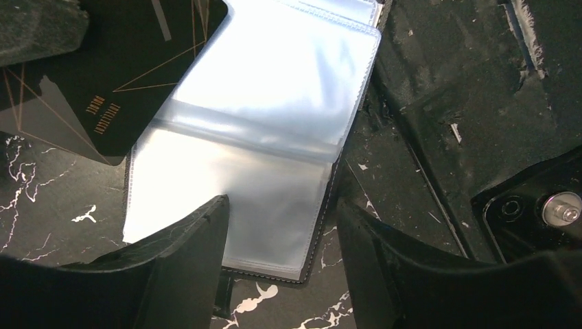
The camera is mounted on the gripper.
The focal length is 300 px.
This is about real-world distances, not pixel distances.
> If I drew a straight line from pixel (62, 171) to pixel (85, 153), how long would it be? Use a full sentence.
From pixel (62, 171) to pixel (85, 153) it is 45 millimetres.
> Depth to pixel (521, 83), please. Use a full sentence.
From where the picture was taken, pixel (521, 83) is about 141 millimetres away.
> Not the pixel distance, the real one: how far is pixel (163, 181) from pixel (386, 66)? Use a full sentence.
Measured point to point, pixel (163, 181) and pixel (386, 66) are 121 millimetres apart.
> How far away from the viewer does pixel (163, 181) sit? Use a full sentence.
The depth of pixel (163, 181) is 145 millimetres.
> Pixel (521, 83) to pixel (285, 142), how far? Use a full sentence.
A string stretched from pixel (521, 83) to pixel (285, 142) would measure 117 millimetres.
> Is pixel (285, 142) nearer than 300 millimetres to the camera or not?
yes
